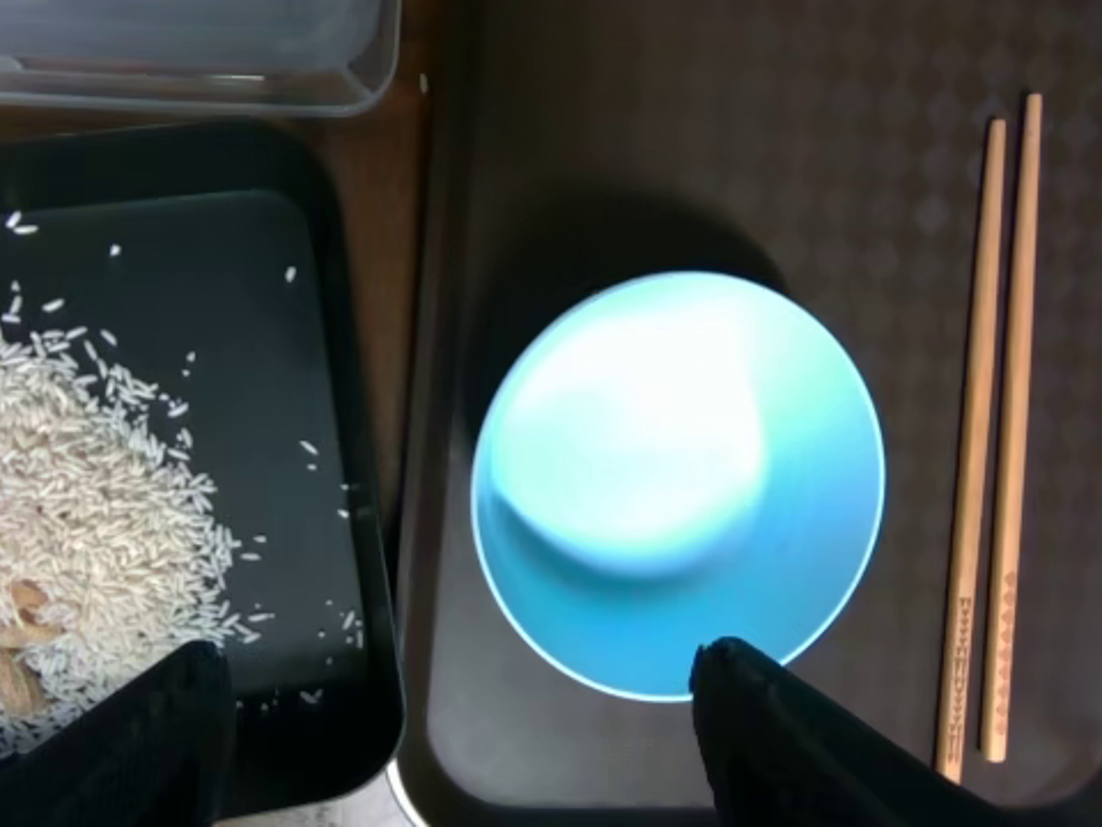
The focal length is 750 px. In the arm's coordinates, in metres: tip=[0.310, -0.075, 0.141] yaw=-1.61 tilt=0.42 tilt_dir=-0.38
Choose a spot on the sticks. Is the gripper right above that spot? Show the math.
Sticks: pixel (979, 414)
Going straight down, the gripper lands at: (384, 488)
Gap right in the picture ≈ 0.217 m
Gap up in the picture ≈ 0.026 m
Picture right, in the arm's axes = (cos(yaw), sin(yaw)) = (cos(-1.61), sin(-1.61)) = (-0.039, -0.999)
Picture up, in the arm's axes = (-sin(yaw), cos(yaw)) = (0.999, -0.039)
Move = gap right × picture right + gap up × picture up = 0.217 × (-0.039, -0.999) + 0.026 × (0.999, -0.039) = (0.018, -0.218) m
New position = tip + move = (0.310, -0.075) + (0.018, -0.218) = (0.328, -0.293) m
Length of the move = √(0.018² + (-0.218)²) = 0.219 m
Lined up (within 0.02 m)? 0.219 ≥ 0.02, so no
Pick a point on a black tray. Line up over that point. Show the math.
Black tray: pixel (373, 573)
Going straight down, the gripper lands at: (384, 488)
Gap right in the picture ≈ -0.004 m
Gap up in the picture ≈ -0.028 m
Picture right, in the arm's axes = (cos(yaw), sin(yaw)) = (cos(-1.61), sin(-1.61)) = (-0.039, -0.999)
Picture up, in the arm's axes = (-sin(yaw), cos(yaw)) = (0.999, -0.039)
Move = gap right × picture right + gap up × picture up = -0.004 × (-0.039, -0.999) + (-0.028) × (0.999, -0.039) = (-0.028, 0.005) m
New position = tip + move = (0.310, -0.075) + (-0.028, 0.005) = (0.282, -0.070) m
Length of the move = √((-0.028)² + 0.005²) = 0.028 m
Lined up to begin with (within 0.02 m)? 0.028 ≥ 0.02, so no
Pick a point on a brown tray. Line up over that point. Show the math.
Brown tray: pixel (683, 138)
Going straight down, the gripper lands at: (384, 488)
Gap right in the picture ≈ 0.098 m
Gap up in the picture ≈ 0.118 m
Picture right, in the arm's axes = (cos(yaw), sin(yaw)) = (cos(-1.61), sin(-1.61)) = (-0.039, -0.999)
Picture up, in the arm's axes = (-sin(yaw), cos(yaw)) = (0.999, -0.039)
Move = gap right × picture right + gap up × picture up = 0.098 × (-0.039, -0.999) + 0.118 × (0.999, -0.039) = (0.114, -0.103) m
New position = tip + move = (0.310, -0.075) + (0.114, -0.103) = (0.424, -0.178) m
Length of the move = √(0.114² + (-0.103)²) = 0.154 m
Lined up to begin with (within 0.02 m)? 0.154 ≥ 0.02, so no
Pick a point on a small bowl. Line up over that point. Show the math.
Small bowl: pixel (678, 481)
Going straight down, the gripper lands at: (384, 488)
Gap right in the picture ≈ 0.100 m
Gap up in the picture ≈ 0.002 m
Picture right, in the arm's axes = (cos(yaw), sin(yaw)) = (cos(-1.61), sin(-1.61)) = (-0.039, -0.999)
Picture up, in the arm's axes = (-sin(yaw), cos(yaw)) = (0.999, -0.039)
Move = gap right × picture right + gap up × picture up = 0.100 × (-0.039, -0.999) + 0.002 × (0.999, -0.039) = (-0.002, -0.100) m
New position = tip + move = (0.310, -0.075) + (-0.002, -0.100) = (0.308, -0.175) m
Length of the move = √((-0.002)² + (-0.100)²) = 0.100 m
Lined up to begin with (within 0.02 m)? 0.100 ≥ 0.02, so no
